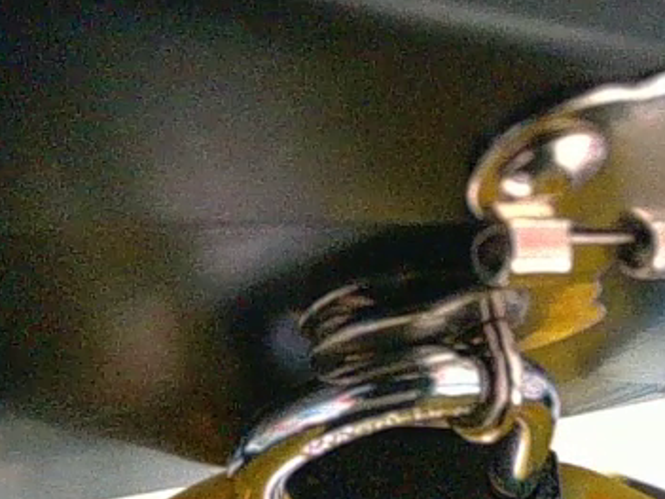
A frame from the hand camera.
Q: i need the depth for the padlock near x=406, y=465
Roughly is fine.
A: 0.07 metres.
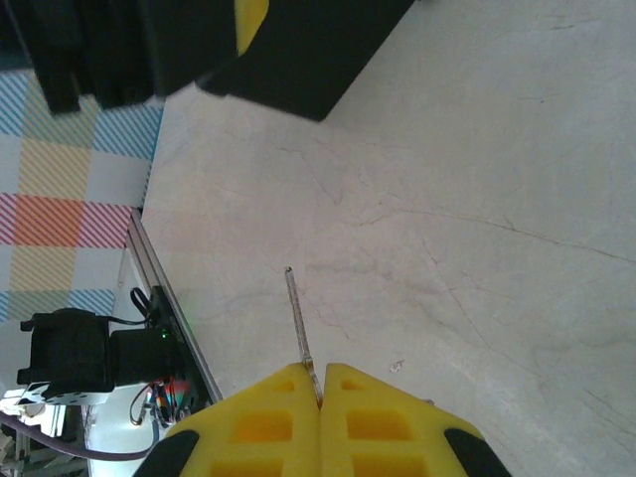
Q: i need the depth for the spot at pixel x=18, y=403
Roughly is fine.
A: 0.34 metres.
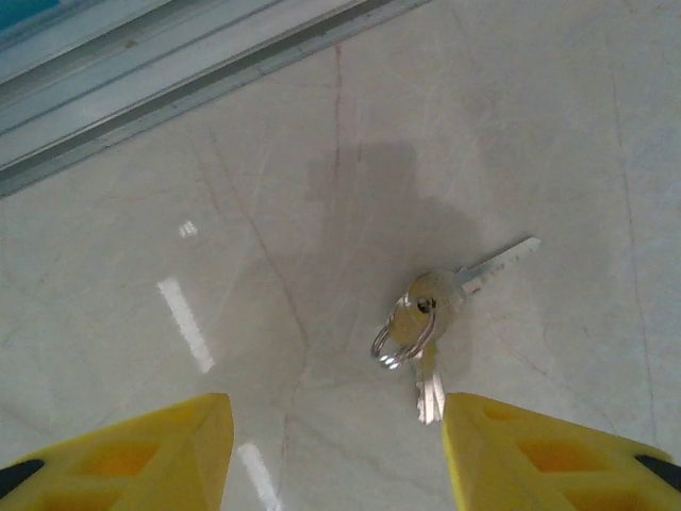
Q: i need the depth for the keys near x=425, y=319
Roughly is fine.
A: 0.11 metres.
